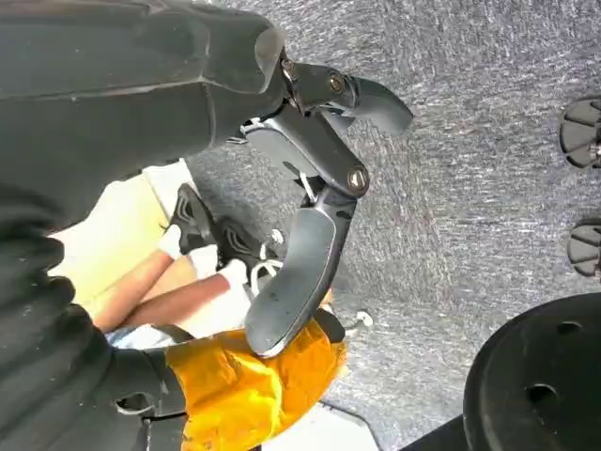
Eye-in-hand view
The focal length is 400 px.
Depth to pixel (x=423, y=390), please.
110.3 cm
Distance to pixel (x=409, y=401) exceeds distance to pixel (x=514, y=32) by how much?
66.2 cm
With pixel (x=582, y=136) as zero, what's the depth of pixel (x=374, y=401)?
80.4 cm
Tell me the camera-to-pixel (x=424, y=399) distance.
113.0 cm
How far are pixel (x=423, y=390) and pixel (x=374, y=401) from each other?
26.5 cm
